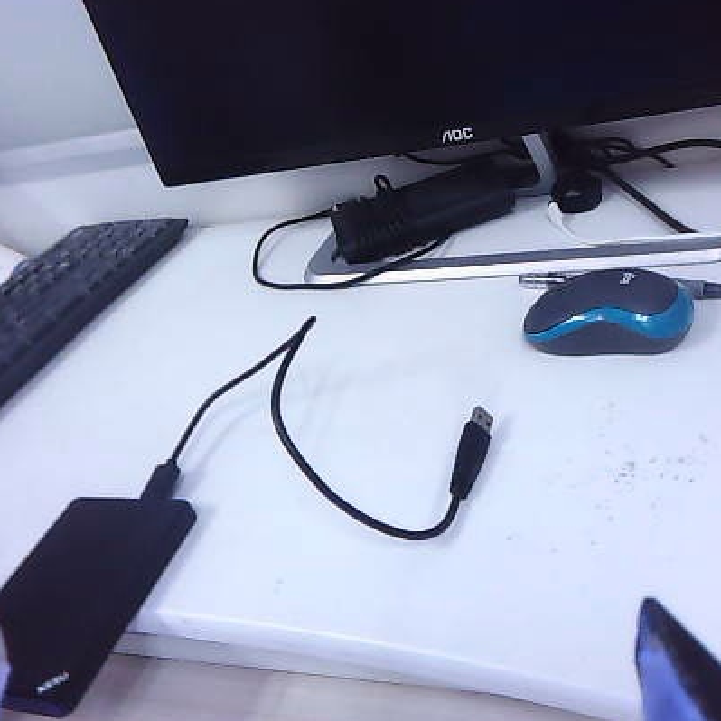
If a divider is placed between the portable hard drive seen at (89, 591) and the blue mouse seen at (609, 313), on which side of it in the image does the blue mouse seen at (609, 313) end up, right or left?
right

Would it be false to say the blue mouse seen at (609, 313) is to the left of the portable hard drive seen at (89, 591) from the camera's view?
yes

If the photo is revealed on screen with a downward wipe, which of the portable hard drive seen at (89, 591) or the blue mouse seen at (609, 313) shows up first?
the blue mouse

